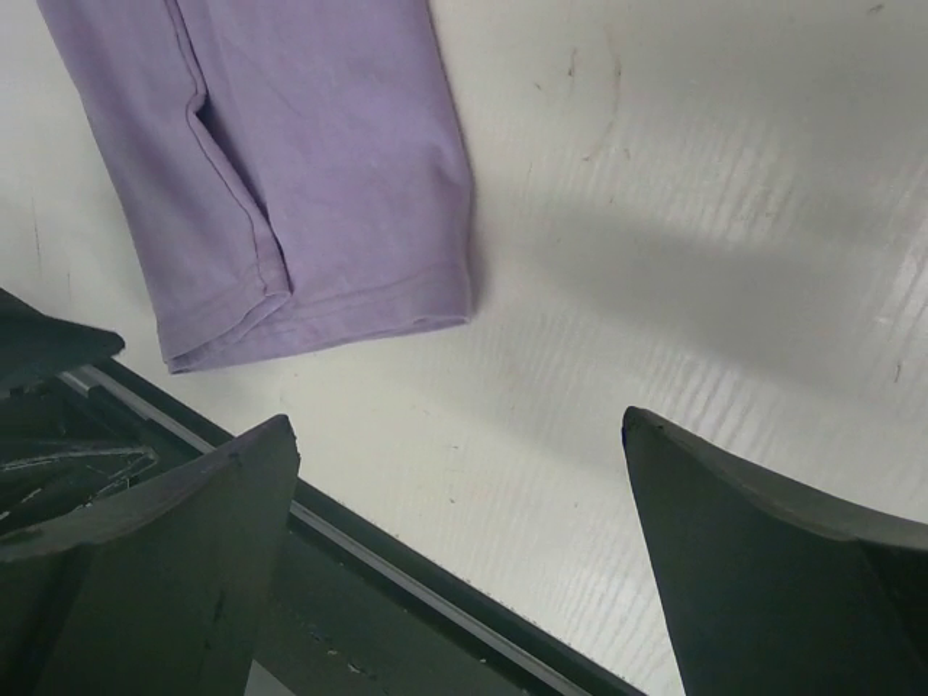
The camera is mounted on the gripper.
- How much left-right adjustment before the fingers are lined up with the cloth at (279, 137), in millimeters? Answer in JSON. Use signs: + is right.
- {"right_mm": -87}
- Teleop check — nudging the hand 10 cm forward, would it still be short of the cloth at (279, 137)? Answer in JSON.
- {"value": true}
